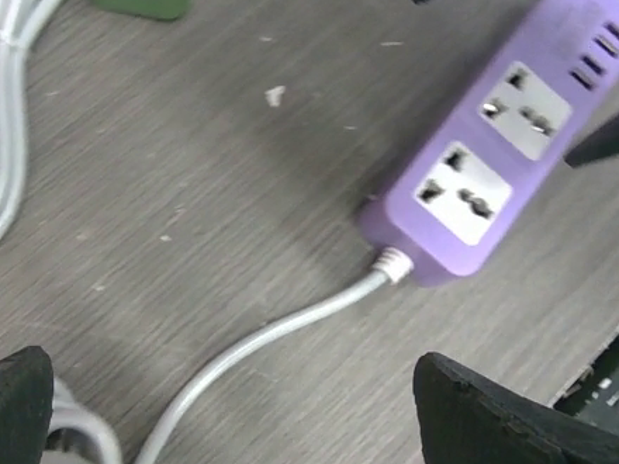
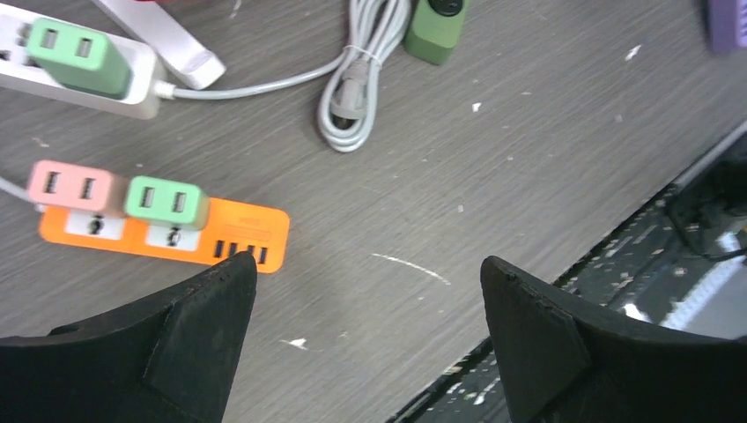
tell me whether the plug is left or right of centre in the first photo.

Right.

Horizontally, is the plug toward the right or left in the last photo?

Left.

